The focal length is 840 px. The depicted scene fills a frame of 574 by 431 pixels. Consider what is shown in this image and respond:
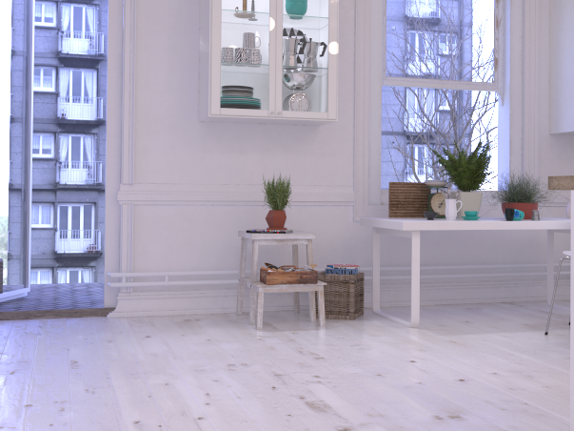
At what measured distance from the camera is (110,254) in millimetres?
5450

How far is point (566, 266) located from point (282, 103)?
8.38ft

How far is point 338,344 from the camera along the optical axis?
438 centimetres

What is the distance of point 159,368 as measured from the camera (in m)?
3.82

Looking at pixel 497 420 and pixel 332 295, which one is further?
pixel 332 295

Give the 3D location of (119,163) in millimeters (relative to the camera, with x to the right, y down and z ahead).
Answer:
(-1058, -332, 5447)

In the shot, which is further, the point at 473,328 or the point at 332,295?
the point at 332,295

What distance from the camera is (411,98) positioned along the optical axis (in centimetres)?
947

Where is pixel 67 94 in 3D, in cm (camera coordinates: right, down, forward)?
(-218, -120, 854)

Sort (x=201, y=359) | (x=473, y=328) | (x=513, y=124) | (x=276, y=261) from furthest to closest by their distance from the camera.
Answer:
(x=513, y=124) → (x=276, y=261) → (x=473, y=328) → (x=201, y=359)

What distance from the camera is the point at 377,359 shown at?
13.1 ft

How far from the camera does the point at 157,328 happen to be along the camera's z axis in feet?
16.1

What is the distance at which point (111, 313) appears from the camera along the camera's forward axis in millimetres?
5356

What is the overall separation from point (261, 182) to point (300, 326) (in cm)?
112

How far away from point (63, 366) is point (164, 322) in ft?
4.20

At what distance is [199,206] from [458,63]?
220cm

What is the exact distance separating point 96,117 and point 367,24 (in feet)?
12.3

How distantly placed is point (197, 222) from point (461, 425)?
9.83 feet

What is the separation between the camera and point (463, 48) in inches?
242

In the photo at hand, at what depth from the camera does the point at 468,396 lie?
326 cm

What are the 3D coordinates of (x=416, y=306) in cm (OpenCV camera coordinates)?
(75, 53, 489)

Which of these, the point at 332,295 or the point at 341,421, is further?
the point at 332,295

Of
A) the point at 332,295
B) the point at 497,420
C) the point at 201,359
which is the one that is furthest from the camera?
the point at 332,295
